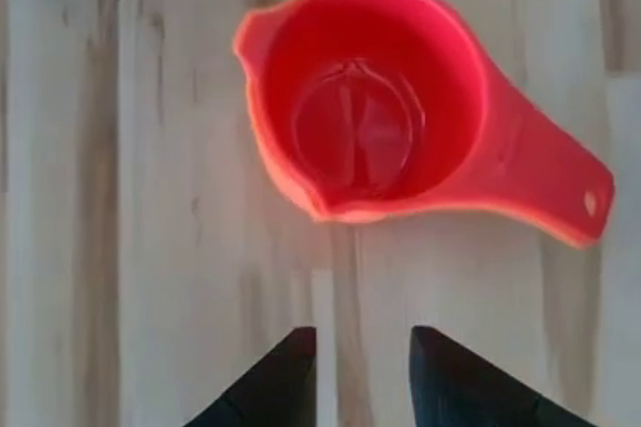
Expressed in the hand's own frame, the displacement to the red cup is 2.2 cm to the right, 2.8 cm up and 14.3 cm forward.
